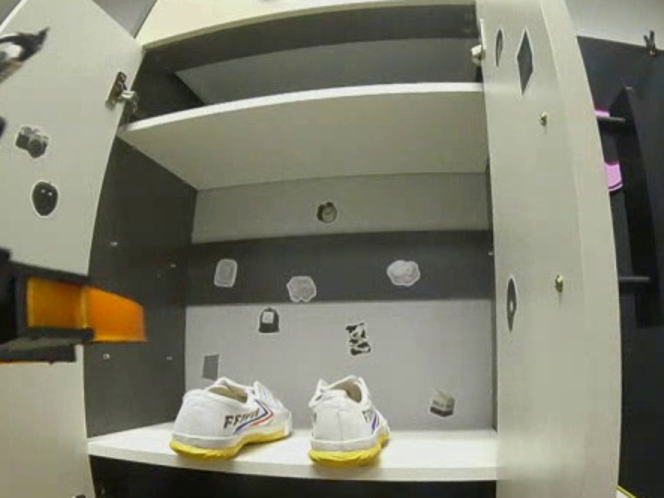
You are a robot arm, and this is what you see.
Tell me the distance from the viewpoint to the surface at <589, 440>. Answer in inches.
5.8 inches
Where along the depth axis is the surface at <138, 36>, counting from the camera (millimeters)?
611 millimeters
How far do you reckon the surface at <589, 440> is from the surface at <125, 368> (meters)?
0.603 meters
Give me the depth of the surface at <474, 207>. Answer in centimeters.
75.5 centimeters
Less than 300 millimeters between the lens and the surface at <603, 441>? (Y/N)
Y
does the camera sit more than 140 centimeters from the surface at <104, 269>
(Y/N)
N
